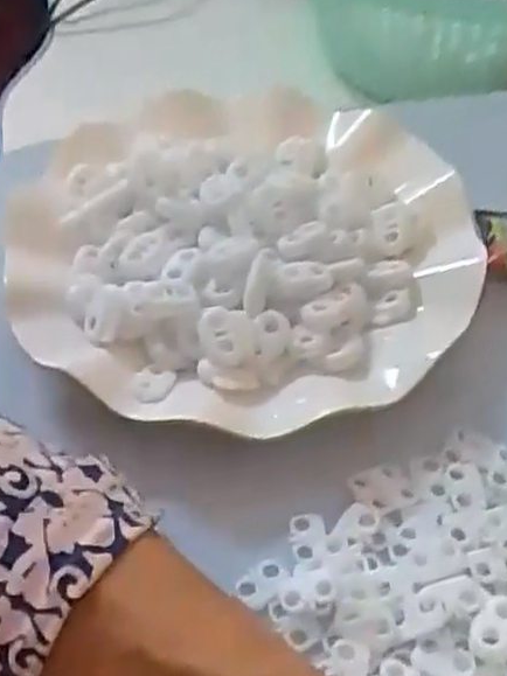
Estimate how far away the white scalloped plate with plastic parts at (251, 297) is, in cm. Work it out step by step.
Opposite edges: (4, 264), (486, 264)
Real span ≈ 19.6 cm
Apparent span = 486 − 4 = 482 px
Focal length ≈ 890 px
Distance from the camera = focal length × real span ÷ apparent span = 890 × 19.6 ÷ 482 = 36.2 cm
